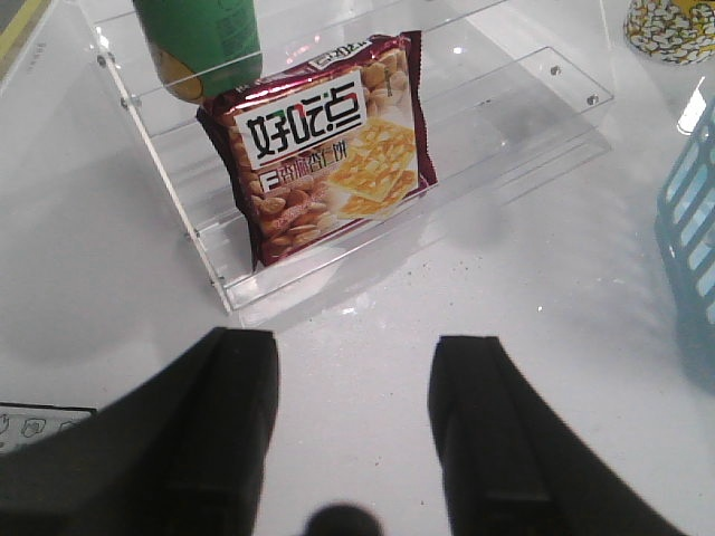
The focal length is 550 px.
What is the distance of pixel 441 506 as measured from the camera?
0.30m

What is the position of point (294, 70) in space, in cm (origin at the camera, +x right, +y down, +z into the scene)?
(-3.7, -10.0, 32.0)

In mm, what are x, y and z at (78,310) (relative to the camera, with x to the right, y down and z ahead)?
(-187, 45, 369)

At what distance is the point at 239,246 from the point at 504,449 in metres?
0.34

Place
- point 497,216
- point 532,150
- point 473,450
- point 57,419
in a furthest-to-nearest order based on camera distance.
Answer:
point 532,150 → point 497,216 → point 57,419 → point 473,450

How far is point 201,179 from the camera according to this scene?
0.43 metres

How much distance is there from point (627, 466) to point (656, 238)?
0.17m

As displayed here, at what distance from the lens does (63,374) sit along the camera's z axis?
34.4cm

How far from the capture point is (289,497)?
12.10 inches

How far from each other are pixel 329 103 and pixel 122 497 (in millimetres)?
279

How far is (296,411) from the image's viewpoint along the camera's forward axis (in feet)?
1.09

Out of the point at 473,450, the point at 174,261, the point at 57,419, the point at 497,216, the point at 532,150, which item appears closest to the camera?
the point at 473,450

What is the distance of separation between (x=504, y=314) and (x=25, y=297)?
12.77 inches

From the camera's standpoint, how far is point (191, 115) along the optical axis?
0.48 m

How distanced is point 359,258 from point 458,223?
82 millimetres

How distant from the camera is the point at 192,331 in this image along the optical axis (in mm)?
361

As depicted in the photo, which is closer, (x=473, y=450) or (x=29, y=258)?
(x=473, y=450)

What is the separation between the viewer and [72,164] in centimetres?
44.0

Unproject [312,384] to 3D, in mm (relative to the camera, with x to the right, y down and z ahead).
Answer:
(-29, 88, 343)

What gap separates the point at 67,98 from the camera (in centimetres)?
48.2

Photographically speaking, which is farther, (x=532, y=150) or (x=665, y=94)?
(x=665, y=94)

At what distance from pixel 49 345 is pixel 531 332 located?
1.027 feet

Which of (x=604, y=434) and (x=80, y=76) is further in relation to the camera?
(x=80, y=76)
